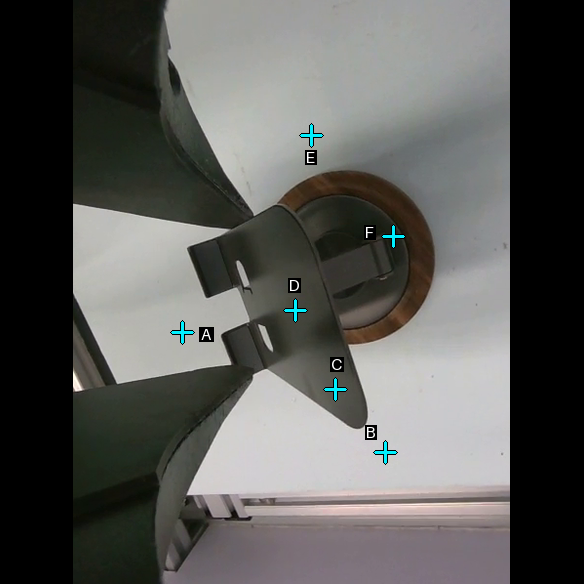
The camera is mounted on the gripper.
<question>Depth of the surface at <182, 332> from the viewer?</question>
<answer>270 millimeters</answer>
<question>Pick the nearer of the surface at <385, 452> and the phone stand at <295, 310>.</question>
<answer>the phone stand at <295, 310></answer>
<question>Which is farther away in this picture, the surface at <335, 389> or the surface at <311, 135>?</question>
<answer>the surface at <311, 135></answer>
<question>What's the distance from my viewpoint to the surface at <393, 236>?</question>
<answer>186 millimeters</answer>
